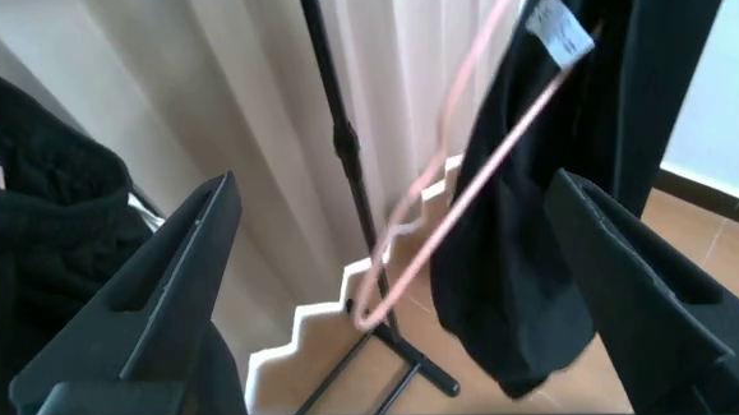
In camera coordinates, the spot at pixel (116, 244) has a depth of 342 mm.
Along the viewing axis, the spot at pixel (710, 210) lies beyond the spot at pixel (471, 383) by 202 mm.
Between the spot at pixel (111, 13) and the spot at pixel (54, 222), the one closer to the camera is the spot at pixel (54, 222).
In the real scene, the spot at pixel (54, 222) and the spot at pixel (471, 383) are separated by 1079 mm, point to point.
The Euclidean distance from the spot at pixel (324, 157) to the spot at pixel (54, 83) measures 491 mm.
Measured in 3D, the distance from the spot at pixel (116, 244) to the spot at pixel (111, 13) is 338 mm.
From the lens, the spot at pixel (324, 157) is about 891 mm away.
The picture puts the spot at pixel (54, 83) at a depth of 497 mm.
